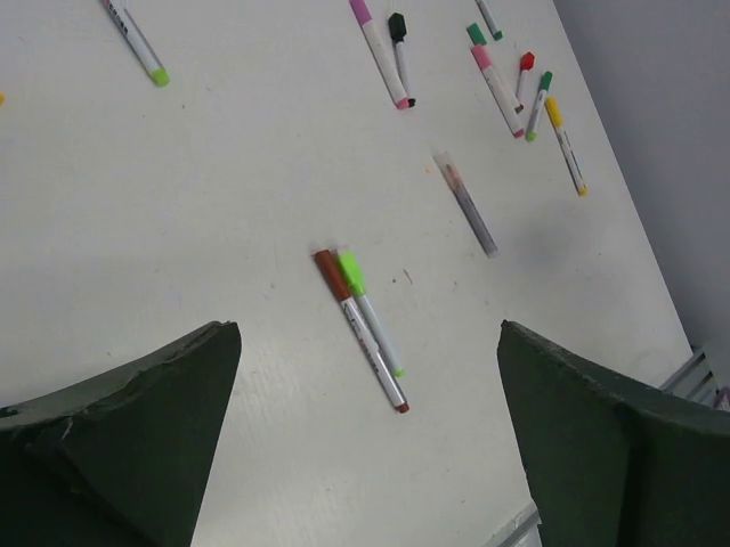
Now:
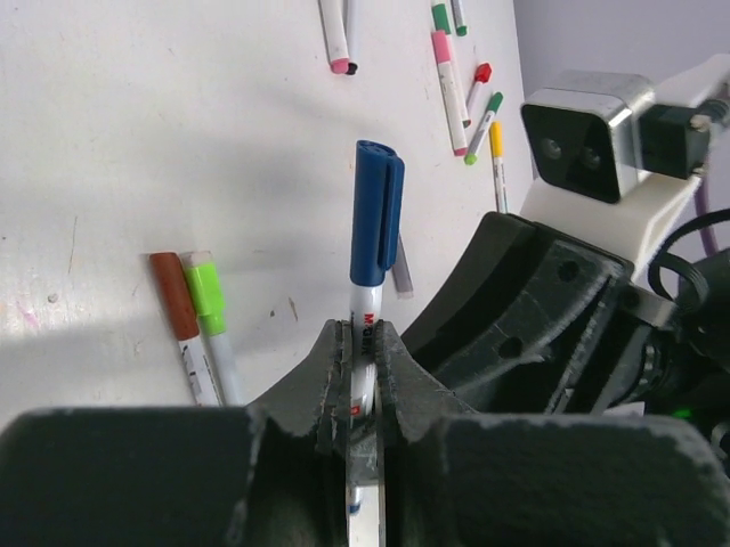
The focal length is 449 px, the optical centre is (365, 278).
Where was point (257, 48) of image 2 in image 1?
[345, 113]
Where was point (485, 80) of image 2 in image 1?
[529, 67]
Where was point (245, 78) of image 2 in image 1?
[343, 134]
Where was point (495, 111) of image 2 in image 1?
[547, 88]
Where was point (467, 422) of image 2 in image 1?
on the gripper
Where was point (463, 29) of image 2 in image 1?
[499, 33]
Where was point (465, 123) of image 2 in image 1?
[518, 109]
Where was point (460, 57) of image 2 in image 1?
[500, 58]
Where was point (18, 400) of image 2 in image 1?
[270, 339]
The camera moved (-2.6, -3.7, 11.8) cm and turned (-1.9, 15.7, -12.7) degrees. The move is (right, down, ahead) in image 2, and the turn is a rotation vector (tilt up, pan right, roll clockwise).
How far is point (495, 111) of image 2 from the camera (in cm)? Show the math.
Match in image 1: (547, 88)
Lens distortion: small
Corrected for the turn = (547, 88) rotated by (1.9, -15.7, 12.7) degrees = (453, 115)
Shift in x = 453 - 495 = -42 px
Pixels from centre = 453 - 365 = 88 px
Depth = (focal length · move right - pixels from centre · move ahead) / shift = (449 · (-2.6) - 88 · 11.8) / (-42) = (-1167.4 - 1038.4) / (-42) = -2205.8 / (-42) = 52.5 cm
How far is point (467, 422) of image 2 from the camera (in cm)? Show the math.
Match in image 1: it moves with the camera, so can't triangulate
Depth ≈ 3.5 cm
